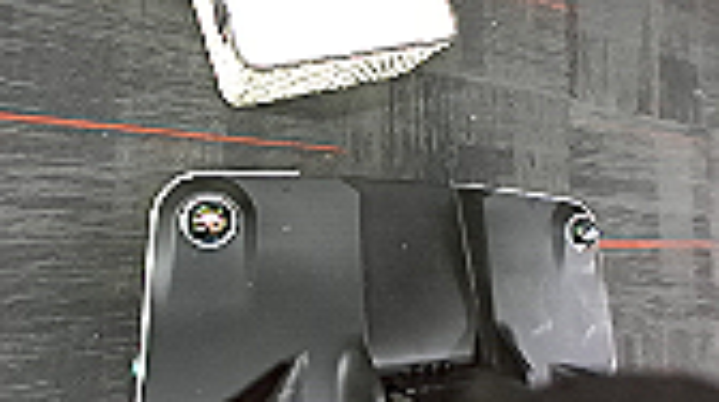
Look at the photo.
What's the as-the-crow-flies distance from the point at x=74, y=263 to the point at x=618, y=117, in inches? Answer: 52 inches
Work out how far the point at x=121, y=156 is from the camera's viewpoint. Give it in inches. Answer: 24 inches
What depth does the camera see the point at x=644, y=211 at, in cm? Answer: 111 centimeters
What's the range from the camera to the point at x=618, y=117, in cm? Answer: 109 centimeters
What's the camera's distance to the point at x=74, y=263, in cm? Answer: 58 centimeters
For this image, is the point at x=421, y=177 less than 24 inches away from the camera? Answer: no
